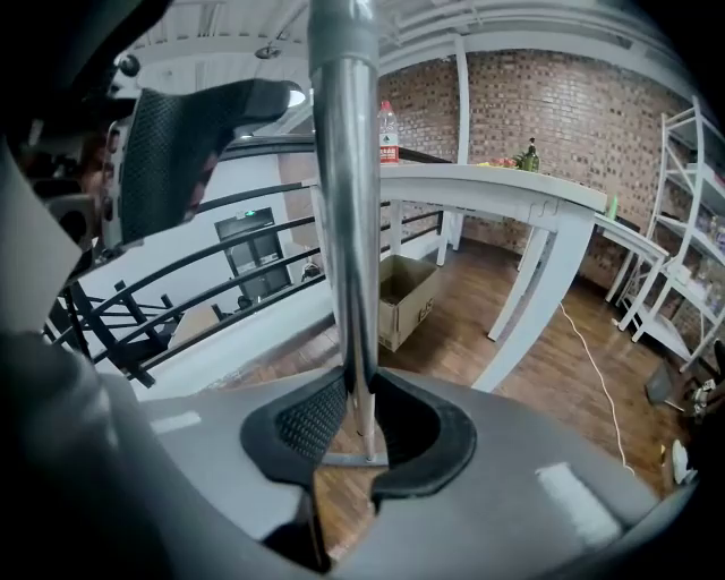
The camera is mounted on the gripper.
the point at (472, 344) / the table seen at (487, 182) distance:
794 millimetres
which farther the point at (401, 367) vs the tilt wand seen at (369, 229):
Tilt wand not visible
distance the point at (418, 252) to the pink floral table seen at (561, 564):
Not in frame
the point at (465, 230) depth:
1782 millimetres
